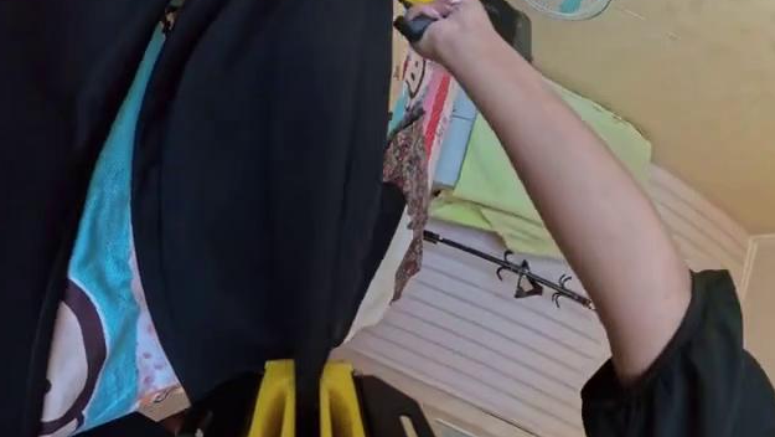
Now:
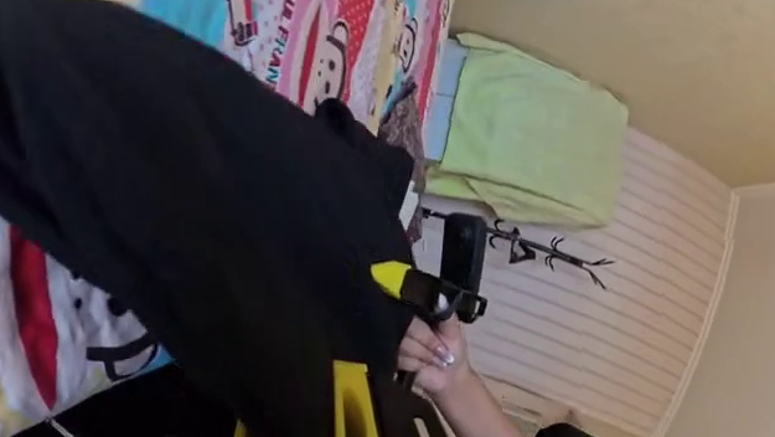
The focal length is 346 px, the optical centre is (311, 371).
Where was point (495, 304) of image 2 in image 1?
[497, 337]
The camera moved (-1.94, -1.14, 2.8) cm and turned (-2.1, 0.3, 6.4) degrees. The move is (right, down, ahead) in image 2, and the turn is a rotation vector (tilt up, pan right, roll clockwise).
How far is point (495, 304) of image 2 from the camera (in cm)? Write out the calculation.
In image 1: (497, 337)
Lens distortion: too large to triangulate
Depth by eye: about 228.8 cm
